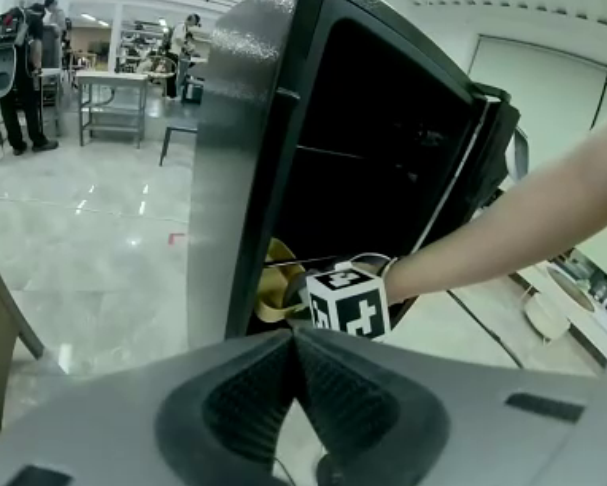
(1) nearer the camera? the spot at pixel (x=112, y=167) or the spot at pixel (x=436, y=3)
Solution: The spot at pixel (x=112, y=167).
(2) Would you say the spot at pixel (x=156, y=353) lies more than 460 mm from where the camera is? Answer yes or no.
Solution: Yes.
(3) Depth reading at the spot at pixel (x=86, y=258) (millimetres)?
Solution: Around 1007 mm.
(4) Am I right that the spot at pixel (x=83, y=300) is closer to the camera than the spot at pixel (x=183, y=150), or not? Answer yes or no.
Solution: Yes.
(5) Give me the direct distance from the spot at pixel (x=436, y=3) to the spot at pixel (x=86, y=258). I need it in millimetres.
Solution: Around 4988 mm.
